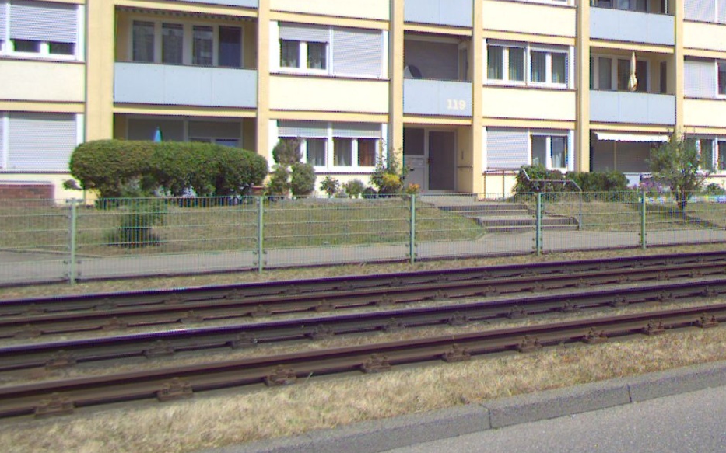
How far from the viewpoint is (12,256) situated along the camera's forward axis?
13.7 metres

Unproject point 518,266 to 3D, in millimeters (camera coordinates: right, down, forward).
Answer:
(2477, 628, 12124)

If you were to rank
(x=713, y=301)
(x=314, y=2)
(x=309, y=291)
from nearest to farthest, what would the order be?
(x=713, y=301) → (x=309, y=291) → (x=314, y=2)

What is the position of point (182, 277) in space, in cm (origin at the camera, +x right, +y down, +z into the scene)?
(-247, 67, 1162)

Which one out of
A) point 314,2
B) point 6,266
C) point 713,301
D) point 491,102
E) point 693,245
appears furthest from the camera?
point 491,102

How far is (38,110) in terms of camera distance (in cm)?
2056

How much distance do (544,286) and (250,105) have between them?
12.9 m

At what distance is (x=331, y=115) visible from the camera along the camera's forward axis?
22.3m

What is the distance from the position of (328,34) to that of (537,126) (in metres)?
7.07

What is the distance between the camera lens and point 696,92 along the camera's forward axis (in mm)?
25093

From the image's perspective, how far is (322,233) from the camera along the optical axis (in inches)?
616

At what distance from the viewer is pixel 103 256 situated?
13648mm

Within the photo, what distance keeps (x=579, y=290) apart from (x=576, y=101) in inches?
622

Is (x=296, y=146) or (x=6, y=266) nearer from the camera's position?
(x=6, y=266)

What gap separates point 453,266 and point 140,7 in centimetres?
1368

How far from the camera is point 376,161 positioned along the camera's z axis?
21003 mm

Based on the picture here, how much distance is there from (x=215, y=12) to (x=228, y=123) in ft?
9.78

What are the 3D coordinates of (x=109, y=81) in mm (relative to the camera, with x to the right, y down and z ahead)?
(-6207, -3551, 20533)

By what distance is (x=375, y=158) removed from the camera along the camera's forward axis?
22.7 metres

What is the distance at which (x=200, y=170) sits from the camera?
1916 cm

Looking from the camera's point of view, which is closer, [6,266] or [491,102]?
[6,266]

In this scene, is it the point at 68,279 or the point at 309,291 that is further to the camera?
the point at 68,279

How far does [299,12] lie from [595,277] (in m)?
13.6
